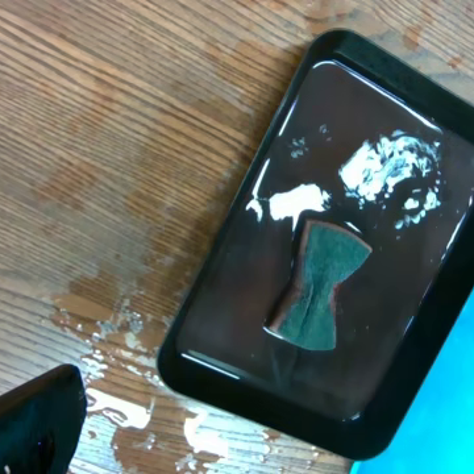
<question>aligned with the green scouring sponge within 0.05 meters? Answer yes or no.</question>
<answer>no</answer>
